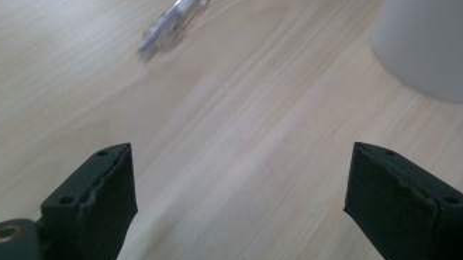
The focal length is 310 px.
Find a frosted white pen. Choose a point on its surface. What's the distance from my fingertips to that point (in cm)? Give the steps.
Where the fingertips would meet: at (238, 159), depth ~ 11.2 cm
Frosted white pen: at (162, 37), depth ~ 17.6 cm
Forward = object depth - fingertip depth = 17.6 - 11.2 = 6.4 cm
Right of the fingertips ~ -3.8 cm
Down from the fingertips ~ -6.7 cm
Total distance = sqrt(forward**2 + right**2 + down**2) = sqrt(6.4**2 + (-3.8)**2 + (-6.7)**2) = 10.0 cm
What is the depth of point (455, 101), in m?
0.159
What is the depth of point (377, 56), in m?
0.175
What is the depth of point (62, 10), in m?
0.193
